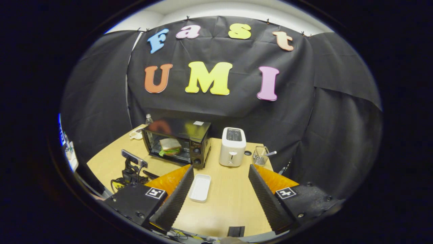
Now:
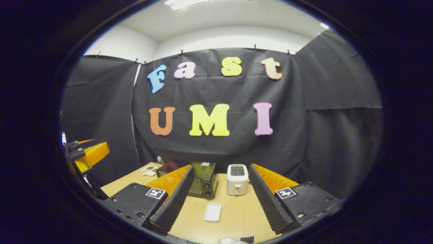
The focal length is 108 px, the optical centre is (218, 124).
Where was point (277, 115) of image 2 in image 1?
[283, 84]
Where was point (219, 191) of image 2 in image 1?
[210, 159]
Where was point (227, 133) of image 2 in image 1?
[227, 92]
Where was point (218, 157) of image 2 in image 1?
[214, 117]
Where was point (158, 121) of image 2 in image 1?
[153, 79]
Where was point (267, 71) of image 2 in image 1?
[278, 41]
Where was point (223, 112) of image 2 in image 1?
[224, 70]
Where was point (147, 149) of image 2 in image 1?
[139, 110]
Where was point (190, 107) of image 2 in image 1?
[189, 64]
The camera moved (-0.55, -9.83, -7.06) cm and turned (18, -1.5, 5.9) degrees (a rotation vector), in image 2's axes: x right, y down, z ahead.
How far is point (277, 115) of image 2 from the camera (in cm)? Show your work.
Match in image 1: (283, 84)
Lens distortion: too large to triangulate
Depth by eye ≈ 79.8 cm
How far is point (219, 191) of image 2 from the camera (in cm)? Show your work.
Match in image 1: (210, 159)
Lens distortion: too large to triangulate
Depth by eye ≈ 57.0 cm
